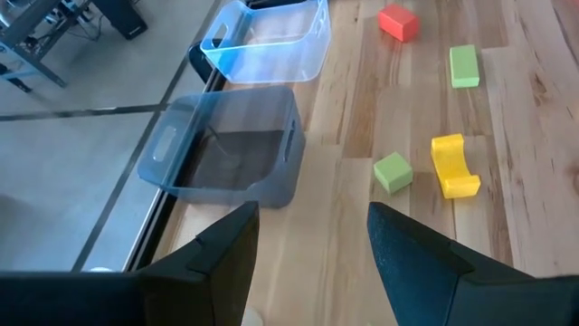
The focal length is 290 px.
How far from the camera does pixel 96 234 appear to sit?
1.831 m

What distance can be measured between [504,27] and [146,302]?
527mm

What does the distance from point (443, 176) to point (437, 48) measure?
22.1 centimetres

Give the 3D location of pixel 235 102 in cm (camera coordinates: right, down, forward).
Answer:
(-7.9, -8.8, 41.1)

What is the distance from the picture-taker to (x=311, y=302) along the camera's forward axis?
301 millimetres

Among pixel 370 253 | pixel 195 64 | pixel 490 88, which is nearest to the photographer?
pixel 370 253

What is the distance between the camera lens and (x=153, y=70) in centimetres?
274.0

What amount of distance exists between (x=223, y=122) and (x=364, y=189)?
0.799ft

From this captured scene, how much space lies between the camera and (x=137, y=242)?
39.3cm

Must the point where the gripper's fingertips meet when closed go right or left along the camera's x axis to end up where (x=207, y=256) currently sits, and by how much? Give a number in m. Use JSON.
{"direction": "left", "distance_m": 0.029}

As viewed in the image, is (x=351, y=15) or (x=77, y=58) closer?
(x=351, y=15)

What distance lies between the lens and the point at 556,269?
25.1 cm

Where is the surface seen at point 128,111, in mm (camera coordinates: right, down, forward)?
(-1398, -459, 2485)

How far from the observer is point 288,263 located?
1.084ft

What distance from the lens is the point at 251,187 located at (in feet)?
1.024

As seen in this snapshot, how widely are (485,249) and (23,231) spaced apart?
110.02 inches

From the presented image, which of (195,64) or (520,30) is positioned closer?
(520,30)

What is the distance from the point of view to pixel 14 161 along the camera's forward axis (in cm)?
265.2

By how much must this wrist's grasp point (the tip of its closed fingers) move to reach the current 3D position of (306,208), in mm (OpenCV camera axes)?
(8, 34, 250)

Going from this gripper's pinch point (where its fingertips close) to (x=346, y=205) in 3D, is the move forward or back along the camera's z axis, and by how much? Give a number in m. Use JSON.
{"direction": "forward", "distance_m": 0.235}

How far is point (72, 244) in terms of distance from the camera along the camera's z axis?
1843mm

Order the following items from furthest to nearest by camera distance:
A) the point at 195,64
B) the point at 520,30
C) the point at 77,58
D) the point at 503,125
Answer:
the point at 77,58
the point at 195,64
the point at 520,30
the point at 503,125

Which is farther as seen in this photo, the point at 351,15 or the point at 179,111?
the point at 351,15

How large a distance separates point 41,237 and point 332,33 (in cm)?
241.7

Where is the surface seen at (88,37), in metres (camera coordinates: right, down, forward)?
(-2.575, -1.619, 3.666)

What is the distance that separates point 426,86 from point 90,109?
10.347 ft

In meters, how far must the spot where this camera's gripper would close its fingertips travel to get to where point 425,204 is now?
0.248
